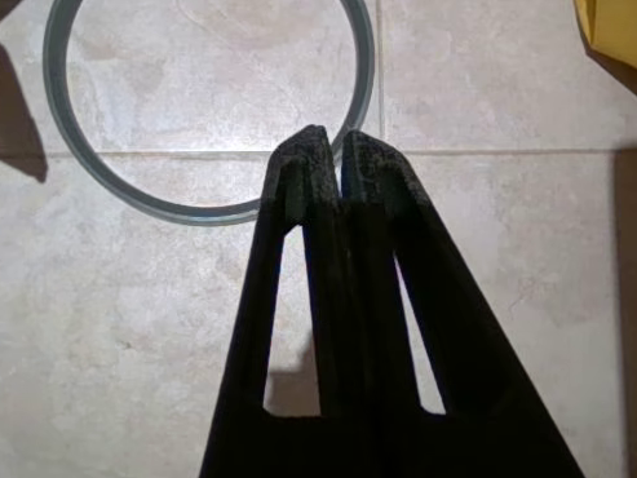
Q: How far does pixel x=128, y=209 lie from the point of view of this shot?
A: 635 mm
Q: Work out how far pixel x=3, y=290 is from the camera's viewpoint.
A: 627 mm
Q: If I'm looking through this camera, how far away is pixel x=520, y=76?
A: 654 mm
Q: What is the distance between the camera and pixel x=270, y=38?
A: 647 mm
